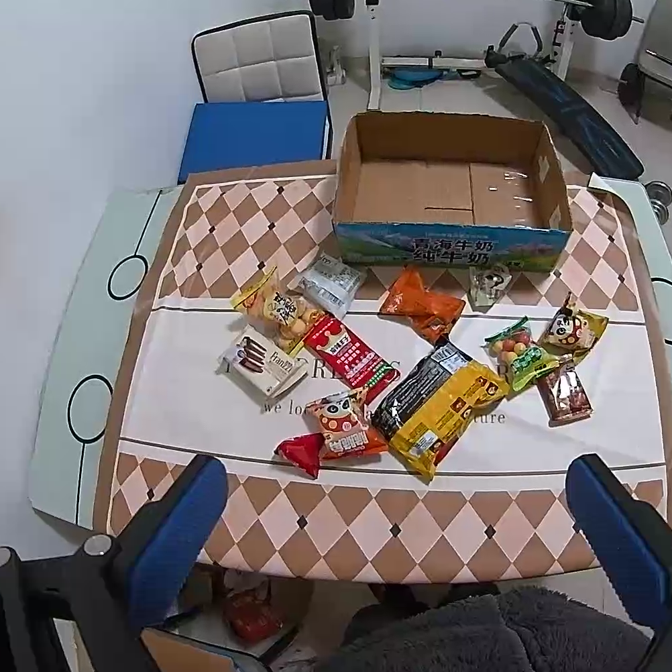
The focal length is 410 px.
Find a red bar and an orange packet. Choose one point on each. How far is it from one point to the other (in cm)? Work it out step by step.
Red bar: at (353, 360), depth ≈ 58.5 cm
Orange packet: at (423, 303), depth ≈ 60.5 cm
Gap in the image plane ≈ 13.1 cm
Depth gap = 60.5 - 58.5 = 2.0 cm
Total distance = √(gap in the image plane² + depth gap²) = √(13.1² + 2.0²) = 13.3 cm
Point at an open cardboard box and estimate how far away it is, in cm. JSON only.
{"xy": [450, 246], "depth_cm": 59.4}
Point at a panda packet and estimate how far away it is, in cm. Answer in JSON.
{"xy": [346, 427], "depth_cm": 51.6}
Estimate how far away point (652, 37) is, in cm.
143.2
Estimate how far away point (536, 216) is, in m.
0.677
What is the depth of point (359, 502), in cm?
50.1
